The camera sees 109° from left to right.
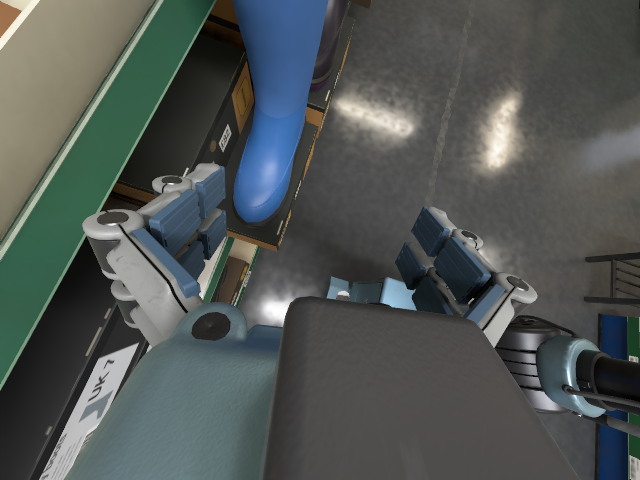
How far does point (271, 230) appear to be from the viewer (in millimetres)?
480

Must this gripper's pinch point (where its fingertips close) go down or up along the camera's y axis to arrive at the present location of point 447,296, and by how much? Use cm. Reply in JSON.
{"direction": "down", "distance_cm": 4.2}

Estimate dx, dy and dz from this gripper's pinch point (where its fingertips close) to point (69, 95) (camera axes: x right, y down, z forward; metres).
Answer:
(-0.171, -0.085, 0.006)

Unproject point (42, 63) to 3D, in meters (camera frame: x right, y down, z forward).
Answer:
(-0.160, -0.102, 0.132)

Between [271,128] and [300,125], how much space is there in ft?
0.208

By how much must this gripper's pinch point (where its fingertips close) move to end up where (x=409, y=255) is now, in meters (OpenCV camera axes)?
(0.058, 0.023, 0.000)

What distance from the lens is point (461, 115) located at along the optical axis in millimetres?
1567

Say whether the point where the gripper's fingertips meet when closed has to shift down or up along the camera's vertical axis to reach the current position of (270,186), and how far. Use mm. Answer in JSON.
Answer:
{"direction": "up", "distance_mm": 84}

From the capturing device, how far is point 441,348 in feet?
0.102

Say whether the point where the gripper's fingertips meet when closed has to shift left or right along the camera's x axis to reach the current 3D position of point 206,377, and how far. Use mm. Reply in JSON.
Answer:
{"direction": "left", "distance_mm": 21}

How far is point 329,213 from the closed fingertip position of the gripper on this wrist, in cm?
116.4

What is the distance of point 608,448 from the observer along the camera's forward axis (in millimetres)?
1218

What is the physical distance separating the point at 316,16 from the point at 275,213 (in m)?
0.292

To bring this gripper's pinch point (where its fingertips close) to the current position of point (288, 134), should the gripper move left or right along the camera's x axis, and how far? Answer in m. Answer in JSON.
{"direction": "left", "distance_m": 0.055}

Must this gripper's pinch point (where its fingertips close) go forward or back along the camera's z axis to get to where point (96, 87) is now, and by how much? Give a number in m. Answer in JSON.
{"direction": "forward", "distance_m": 0.025}

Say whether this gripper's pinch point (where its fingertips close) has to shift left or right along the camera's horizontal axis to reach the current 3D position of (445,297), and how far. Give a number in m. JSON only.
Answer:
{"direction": "right", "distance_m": 0.065}

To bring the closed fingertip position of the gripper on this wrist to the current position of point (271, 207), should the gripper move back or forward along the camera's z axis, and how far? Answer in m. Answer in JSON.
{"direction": "forward", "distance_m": 0.278}

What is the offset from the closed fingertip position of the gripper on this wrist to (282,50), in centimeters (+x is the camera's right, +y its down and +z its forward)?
(-4.3, -20.3, 11.1)

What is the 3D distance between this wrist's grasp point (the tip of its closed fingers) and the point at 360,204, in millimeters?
1230

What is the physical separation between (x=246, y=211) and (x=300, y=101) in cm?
20.2
